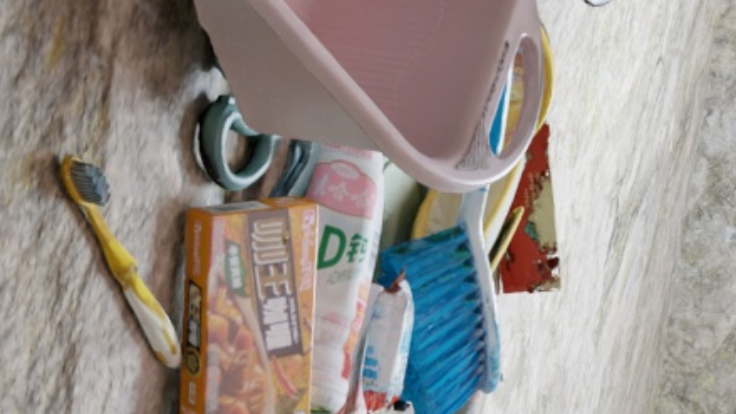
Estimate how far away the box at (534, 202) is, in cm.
132.0
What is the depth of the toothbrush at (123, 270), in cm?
75.1
